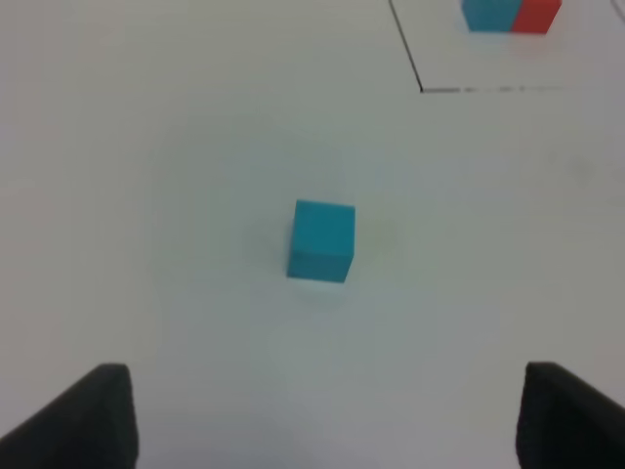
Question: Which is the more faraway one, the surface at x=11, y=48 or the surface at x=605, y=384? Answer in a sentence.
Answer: In this photo, of the surface at x=11, y=48 and the surface at x=605, y=384, the more distant one is the surface at x=11, y=48.

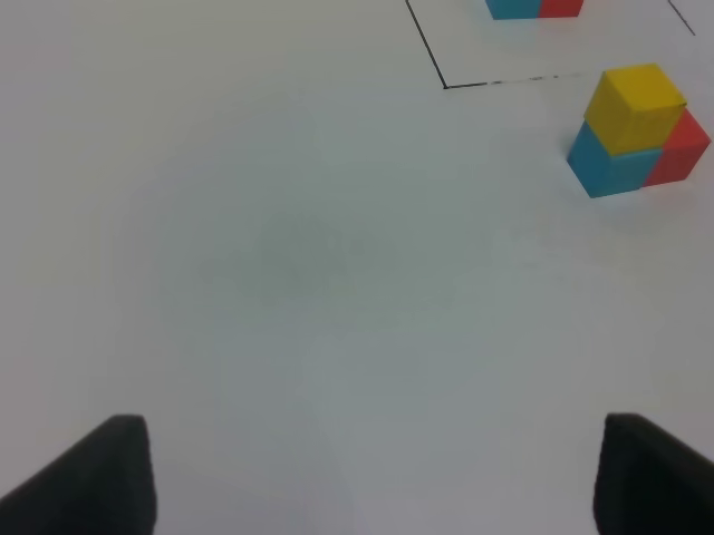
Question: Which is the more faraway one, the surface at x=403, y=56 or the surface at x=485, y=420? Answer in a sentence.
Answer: In this photo, of the surface at x=403, y=56 and the surface at x=485, y=420, the more distant one is the surface at x=403, y=56.

